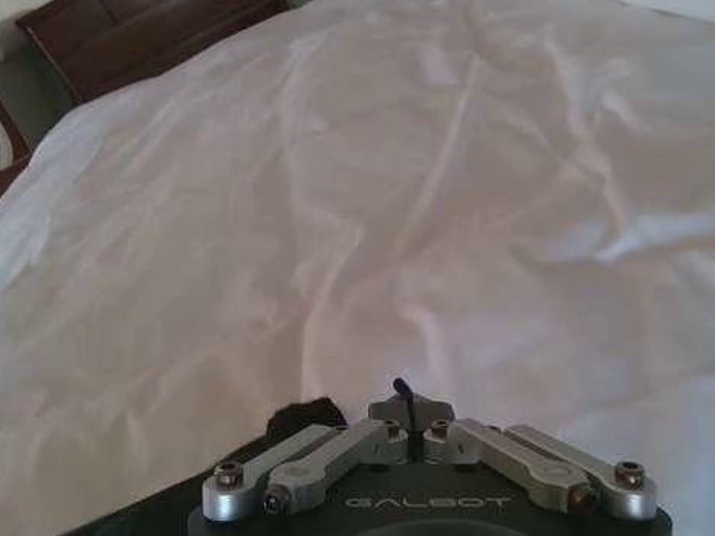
1. Let me know how far beyond the point at (535, 332) the point at (526, 0) sits along the viewing direction. Measure in metres. Just the number.
0.45
2. Please tell me the depth of the point at (132, 411) as seen from the camera. Measure in metres. Just the number.
0.45
3. The point at (526, 0) to the point at (132, 411), how far? Measure in metres. Just the number.
0.69
4. Find the distance between the point at (407, 290) and the camera. Measure in metres. Just the number.
0.41
5. The point at (440, 98) — depth? Measure in metres. Just the number.
0.65
6. Looking at this photo, what's the depth of the point at (614, 495)? Measure in metres. Just the number.
0.11
7. does the point at (103, 8) sit further than 4.1 meters away from the lens
Reply YES or NO.
NO
